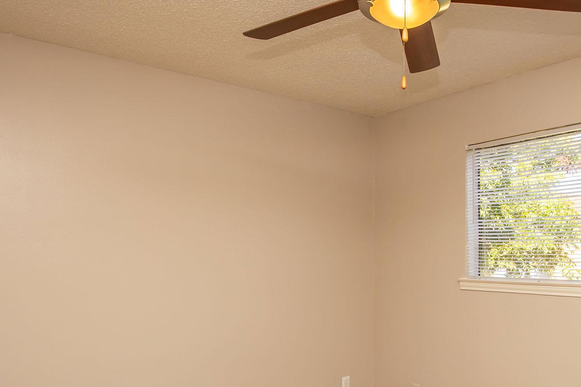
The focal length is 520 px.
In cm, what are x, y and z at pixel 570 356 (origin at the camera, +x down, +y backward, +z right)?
(90, -259, 155)

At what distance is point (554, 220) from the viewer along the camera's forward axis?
9.32 ft

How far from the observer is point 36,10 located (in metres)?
2.71

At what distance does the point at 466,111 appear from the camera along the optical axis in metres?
3.42

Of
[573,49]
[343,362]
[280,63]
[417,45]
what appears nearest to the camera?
[417,45]

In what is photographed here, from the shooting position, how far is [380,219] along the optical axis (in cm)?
408

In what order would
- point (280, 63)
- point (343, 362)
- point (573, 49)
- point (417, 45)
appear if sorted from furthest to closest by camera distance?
point (343, 362)
point (280, 63)
point (573, 49)
point (417, 45)

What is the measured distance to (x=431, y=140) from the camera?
367cm

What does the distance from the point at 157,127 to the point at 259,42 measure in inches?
34.6

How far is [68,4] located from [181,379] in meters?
2.09

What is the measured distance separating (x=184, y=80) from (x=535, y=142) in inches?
86.5

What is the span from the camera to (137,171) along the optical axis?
10.7 ft

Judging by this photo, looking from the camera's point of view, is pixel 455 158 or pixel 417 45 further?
pixel 455 158

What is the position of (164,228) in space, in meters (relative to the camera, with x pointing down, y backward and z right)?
(0.23, -3.29, -0.74)

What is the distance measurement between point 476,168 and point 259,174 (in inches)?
58.0

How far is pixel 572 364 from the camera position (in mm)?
2578

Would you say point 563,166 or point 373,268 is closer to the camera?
point 563,166

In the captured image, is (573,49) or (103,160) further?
(103,160)

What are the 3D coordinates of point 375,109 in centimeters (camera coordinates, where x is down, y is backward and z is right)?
(-64, -401, 67)

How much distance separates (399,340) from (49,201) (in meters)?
2.45

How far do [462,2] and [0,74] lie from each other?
7.81 feet

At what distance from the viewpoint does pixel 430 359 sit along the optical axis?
3464mm

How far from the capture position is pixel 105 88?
3216 millimetres
